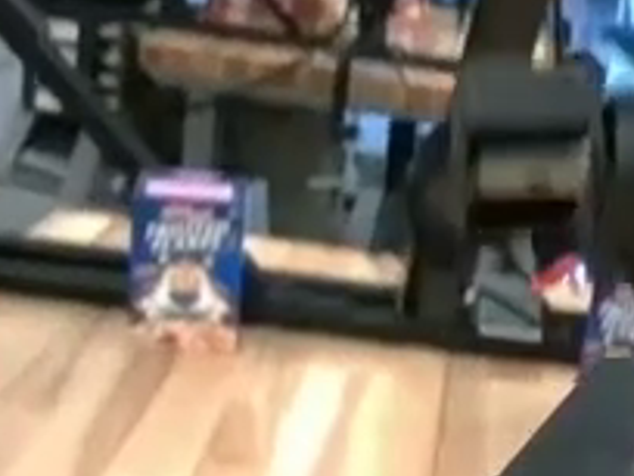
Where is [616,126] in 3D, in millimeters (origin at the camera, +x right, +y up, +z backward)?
(65, 25, -214)

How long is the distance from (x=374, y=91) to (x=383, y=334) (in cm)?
102.6

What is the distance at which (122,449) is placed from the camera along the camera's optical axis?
2.096 feet

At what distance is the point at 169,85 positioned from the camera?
74.42 inches

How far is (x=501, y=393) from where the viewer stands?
729 millimetres

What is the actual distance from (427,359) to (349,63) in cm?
109.7

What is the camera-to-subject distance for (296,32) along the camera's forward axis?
6.330ft

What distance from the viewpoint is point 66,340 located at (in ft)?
2.510

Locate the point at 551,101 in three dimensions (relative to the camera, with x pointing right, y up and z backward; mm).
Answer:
(52, 31, -222)

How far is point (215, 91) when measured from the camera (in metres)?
1.878

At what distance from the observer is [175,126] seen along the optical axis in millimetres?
1901

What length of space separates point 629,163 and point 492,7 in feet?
1.334

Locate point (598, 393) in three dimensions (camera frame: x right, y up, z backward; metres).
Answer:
(0.026, -0.015, -0.092)

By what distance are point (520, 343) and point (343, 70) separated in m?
1.077

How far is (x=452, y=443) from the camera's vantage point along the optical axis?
660 mm

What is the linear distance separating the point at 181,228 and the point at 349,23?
50.53 inches

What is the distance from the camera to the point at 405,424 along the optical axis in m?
0.679
